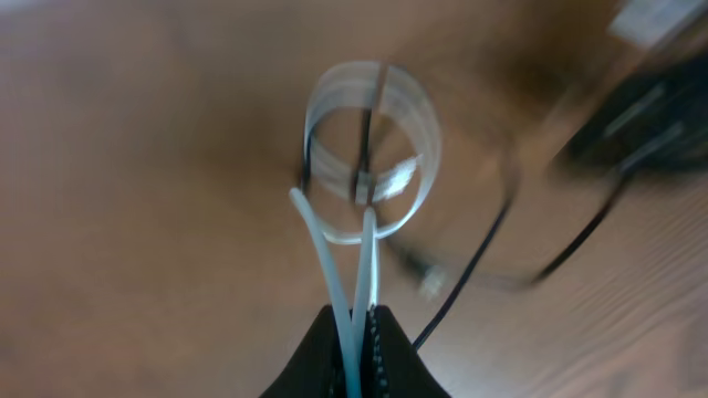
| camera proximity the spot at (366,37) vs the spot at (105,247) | spot at (105,247) |
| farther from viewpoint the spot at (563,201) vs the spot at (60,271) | spot at (563,201) |
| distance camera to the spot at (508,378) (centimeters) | 27 |
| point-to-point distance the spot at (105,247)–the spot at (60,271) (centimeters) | 3 |
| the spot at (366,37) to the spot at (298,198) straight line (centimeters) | 16 |
